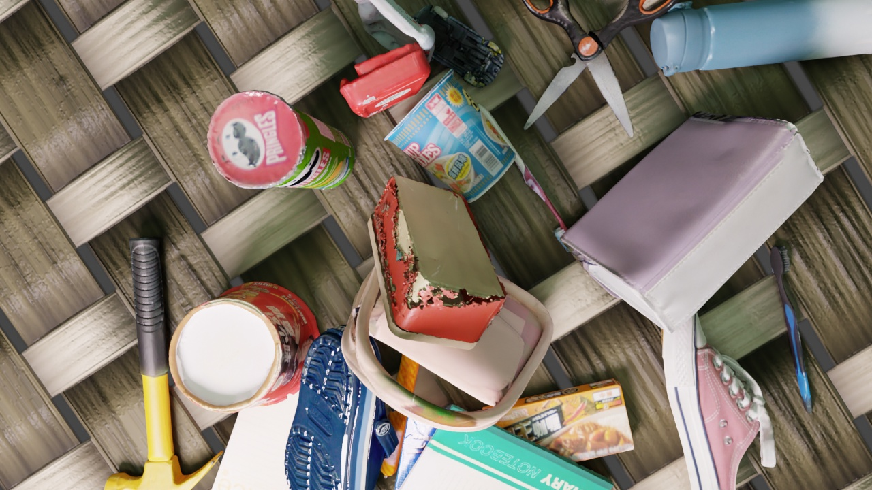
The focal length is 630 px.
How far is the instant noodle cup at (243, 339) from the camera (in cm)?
64.1
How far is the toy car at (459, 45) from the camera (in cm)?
65.2
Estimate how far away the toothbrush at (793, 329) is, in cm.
67.3
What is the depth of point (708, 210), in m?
0.555
